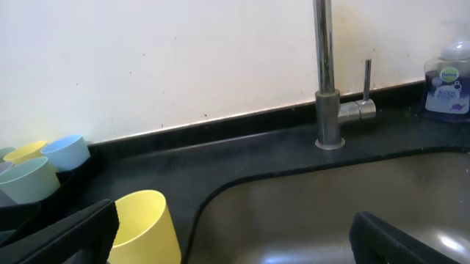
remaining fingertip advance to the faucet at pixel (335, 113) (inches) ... 11.0
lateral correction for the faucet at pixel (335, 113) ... right
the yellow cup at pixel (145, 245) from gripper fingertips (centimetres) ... 15.4
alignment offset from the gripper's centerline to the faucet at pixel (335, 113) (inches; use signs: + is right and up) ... (6.0, -2.8)
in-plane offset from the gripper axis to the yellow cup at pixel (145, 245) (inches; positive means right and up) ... (-3.2, -4.4)
